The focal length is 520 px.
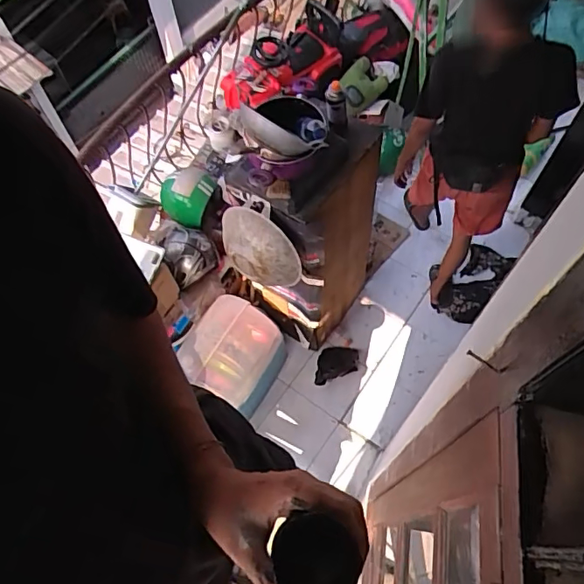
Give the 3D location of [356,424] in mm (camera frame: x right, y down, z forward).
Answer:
(311, 641, 2493)

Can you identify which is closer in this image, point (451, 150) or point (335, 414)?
point (451, 150)

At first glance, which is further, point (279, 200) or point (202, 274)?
point (202, 274)

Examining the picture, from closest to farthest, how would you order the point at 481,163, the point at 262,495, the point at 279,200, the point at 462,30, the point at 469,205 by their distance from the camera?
the point at 262,495
the point at 279,200
the point at 481,163
the point at 469,205
the point at 462,30

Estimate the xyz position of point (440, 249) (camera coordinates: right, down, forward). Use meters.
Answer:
(0.818, -0.234, 2.843)

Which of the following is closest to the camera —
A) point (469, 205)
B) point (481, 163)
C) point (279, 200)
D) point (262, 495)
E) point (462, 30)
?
point (262, 495)

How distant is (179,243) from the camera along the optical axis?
7.163 ft

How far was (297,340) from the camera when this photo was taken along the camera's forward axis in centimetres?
261.7

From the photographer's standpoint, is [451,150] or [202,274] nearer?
[451,150]

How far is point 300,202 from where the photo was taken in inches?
63.40

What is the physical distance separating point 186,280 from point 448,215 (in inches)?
56.91

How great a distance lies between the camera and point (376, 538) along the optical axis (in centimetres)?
121.1

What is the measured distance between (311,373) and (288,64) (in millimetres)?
1513

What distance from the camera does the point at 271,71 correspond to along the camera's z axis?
2478 millimetres

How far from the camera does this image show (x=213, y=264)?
7.502ft

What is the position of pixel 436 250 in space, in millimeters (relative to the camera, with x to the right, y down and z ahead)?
(803, -230, 2859)

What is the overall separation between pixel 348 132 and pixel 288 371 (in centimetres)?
129.6

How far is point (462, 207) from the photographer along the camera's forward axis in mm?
2196

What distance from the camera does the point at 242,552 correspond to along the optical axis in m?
0.382

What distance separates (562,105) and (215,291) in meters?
1.539

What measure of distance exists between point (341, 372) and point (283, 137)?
1.455 meters

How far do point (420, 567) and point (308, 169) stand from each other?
1.670 meters

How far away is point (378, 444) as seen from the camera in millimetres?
2436
